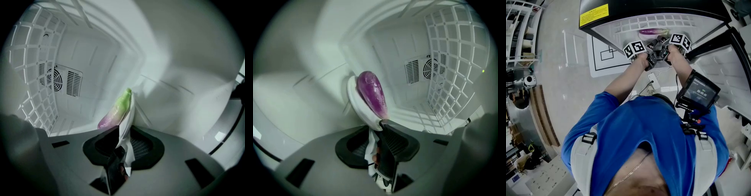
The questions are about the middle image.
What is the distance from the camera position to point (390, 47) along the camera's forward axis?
13.3 cm

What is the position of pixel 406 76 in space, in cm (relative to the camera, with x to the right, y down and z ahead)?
(11.2, -7.6, 19.3)

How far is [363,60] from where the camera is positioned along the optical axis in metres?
0.157

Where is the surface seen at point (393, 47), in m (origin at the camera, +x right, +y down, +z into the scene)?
(0.051, -0.145, 0.132)

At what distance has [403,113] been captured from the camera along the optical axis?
27.5cm

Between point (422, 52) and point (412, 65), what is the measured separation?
5.7cm

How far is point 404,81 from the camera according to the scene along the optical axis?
207 mm

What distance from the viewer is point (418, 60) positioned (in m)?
0.148

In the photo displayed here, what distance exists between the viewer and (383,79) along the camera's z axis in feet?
0.676

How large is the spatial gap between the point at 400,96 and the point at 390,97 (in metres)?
0.044

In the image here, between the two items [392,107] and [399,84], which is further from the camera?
[392,107]

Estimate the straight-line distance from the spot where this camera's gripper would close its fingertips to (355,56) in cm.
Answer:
18.7

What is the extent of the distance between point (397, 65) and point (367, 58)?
0.321 feet

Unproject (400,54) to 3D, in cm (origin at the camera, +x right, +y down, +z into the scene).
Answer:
(7.6, -13.0, 14.5)

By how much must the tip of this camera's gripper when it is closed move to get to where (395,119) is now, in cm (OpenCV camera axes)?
(9.4, 5.8, 16.2)

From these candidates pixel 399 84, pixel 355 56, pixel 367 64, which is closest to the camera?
pixel 355 56

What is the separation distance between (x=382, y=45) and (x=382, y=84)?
0.132 metres

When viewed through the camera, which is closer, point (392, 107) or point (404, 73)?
point (404, 73)

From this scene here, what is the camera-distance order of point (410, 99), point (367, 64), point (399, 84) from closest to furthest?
point (367, 64) < point (399, 84) < point (410, 99)

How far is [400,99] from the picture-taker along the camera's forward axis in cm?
27.0

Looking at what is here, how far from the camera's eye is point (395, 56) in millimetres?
150

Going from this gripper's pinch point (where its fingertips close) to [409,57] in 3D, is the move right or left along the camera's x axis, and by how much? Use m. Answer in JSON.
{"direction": "right", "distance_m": 0.098}

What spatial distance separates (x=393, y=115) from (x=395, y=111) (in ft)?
0.080

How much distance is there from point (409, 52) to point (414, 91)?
6.63 inches

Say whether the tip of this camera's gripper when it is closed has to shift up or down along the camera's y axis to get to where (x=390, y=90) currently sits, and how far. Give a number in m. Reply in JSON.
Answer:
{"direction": "up", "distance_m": 0.082}

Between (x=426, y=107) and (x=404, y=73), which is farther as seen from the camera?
(x=426, y=107)

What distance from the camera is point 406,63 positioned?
16.2 cm
